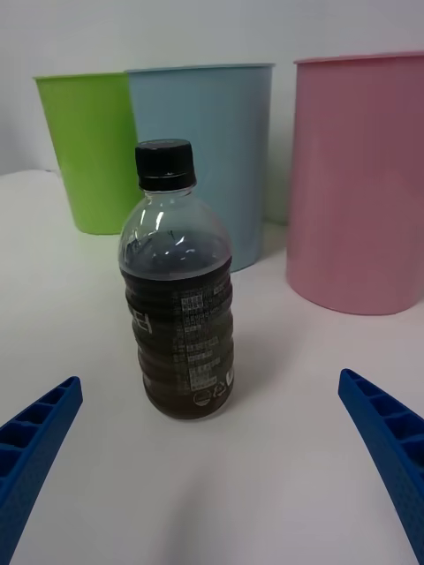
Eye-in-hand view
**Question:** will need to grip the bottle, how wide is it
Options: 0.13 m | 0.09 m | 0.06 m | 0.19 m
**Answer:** 0.06 m

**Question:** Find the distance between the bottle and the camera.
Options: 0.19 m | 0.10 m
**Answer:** 0.19 m

